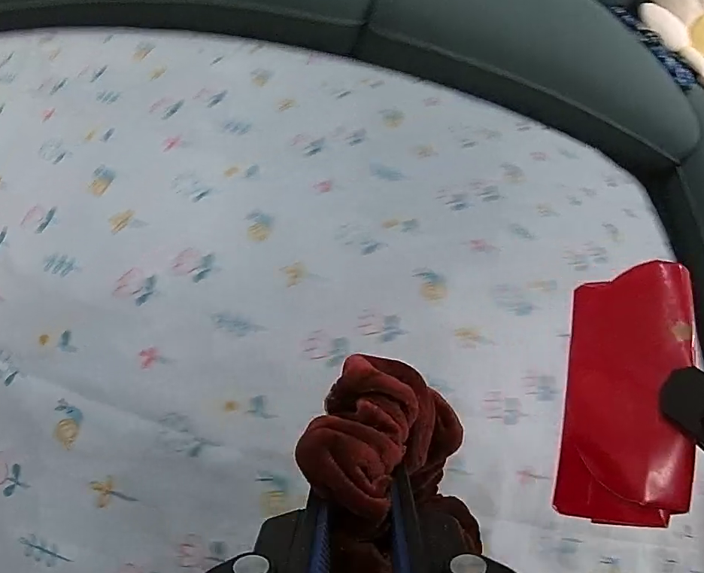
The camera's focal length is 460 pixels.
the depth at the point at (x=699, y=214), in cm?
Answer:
Looks like 69.2 cm.
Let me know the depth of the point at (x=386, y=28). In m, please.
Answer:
Maybe 0.642 m.
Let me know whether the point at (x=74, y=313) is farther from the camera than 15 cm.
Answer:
yes
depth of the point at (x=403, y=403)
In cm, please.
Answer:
Looks like 11.5 cm.
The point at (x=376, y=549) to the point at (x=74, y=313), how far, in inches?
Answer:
They're about 6.9 in apart.
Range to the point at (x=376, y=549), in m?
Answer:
Somewhere near 0.097 m.
